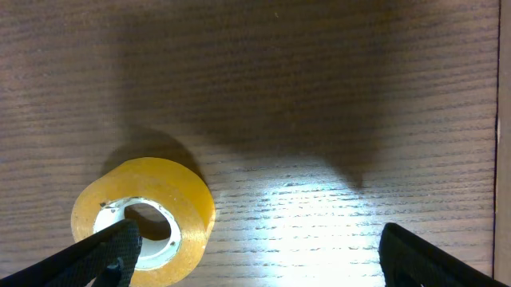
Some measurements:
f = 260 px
[request] how much to nudge the hand left or right for the tape located at 149,180
In centimeters, please. Leave out the unit. Positive means right.
[reply] -4
[request] remaining end effector advance to the tape located at 149,180? In centimeters, please. Leave out the unit.
[reply] 1
[request] how about the tape located at 149,180, up or down from the gripper axis in the gripper cam?
[reply] up
